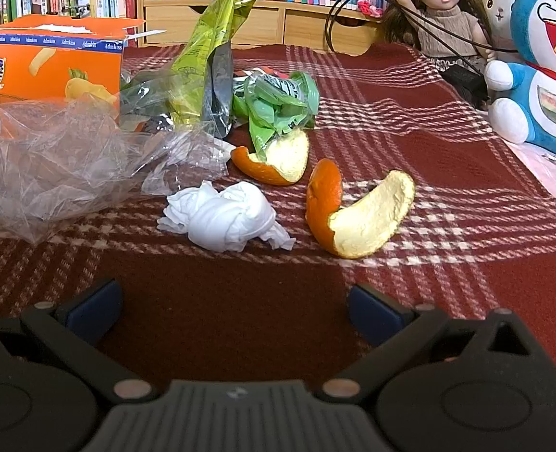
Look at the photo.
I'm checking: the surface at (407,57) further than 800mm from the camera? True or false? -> false
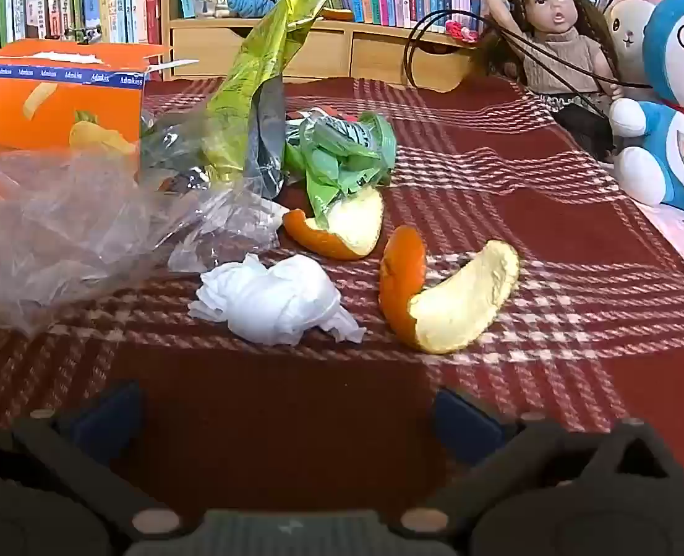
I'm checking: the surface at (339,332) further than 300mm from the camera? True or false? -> false
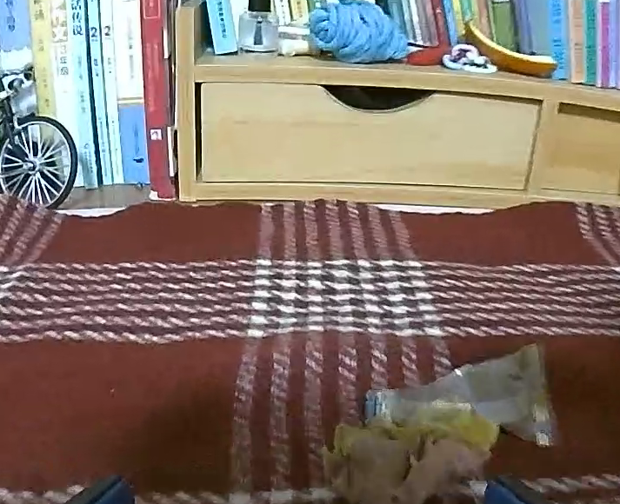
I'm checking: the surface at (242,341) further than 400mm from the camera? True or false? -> false
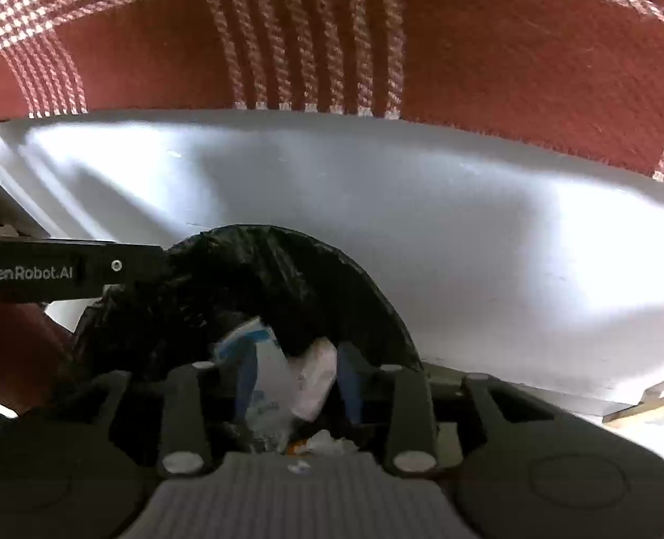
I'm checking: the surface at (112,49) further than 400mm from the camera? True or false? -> false
